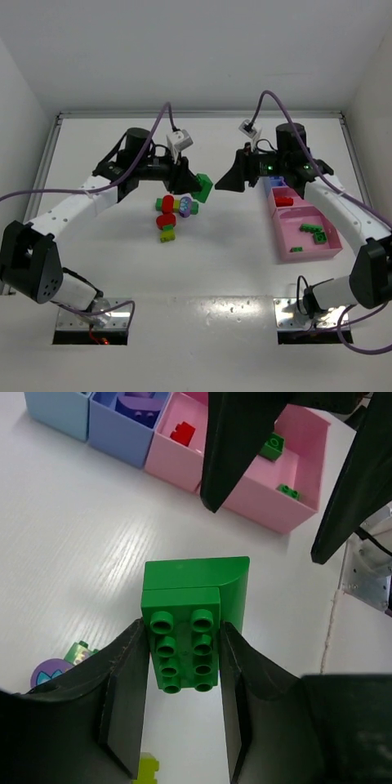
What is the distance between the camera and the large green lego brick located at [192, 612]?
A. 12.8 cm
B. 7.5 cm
A
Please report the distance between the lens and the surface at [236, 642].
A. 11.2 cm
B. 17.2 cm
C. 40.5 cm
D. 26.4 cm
A
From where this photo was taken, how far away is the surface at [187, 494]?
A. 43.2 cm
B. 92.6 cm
A
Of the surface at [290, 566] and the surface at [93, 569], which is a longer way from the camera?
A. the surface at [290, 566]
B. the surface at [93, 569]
A
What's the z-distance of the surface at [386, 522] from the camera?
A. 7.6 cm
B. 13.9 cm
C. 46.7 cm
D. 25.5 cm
C
